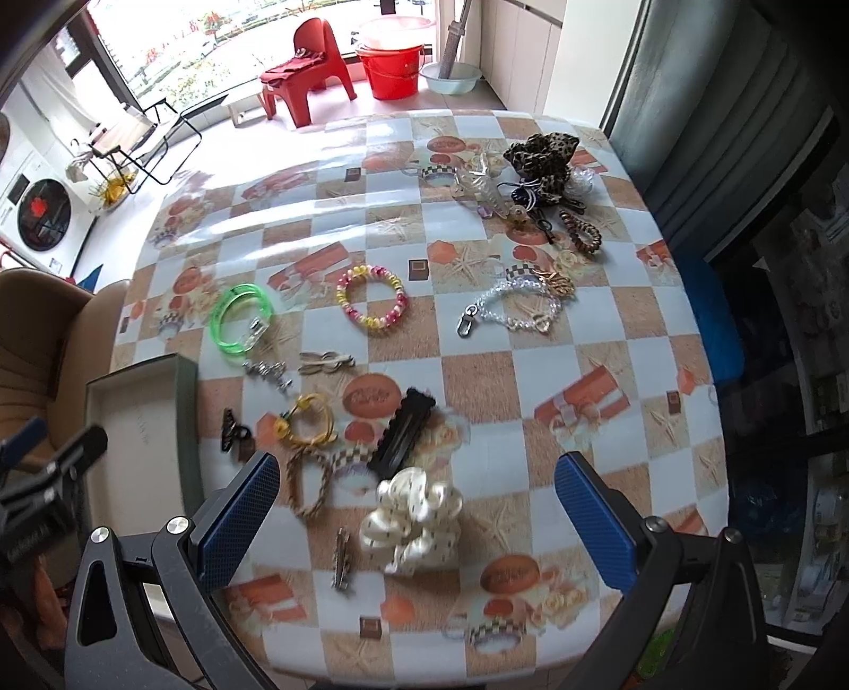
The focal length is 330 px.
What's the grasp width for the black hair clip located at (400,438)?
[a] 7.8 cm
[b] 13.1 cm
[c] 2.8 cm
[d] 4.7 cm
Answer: [c] 2.8 cm
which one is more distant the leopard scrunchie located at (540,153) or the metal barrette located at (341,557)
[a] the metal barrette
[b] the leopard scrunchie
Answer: [b] the leopard scrunchie
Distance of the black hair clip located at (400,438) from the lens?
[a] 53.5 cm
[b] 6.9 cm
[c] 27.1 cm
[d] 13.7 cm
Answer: [c] 27.1 cm
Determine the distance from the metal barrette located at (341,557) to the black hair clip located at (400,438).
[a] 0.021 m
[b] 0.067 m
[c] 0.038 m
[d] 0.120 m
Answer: [d] 0.120 m
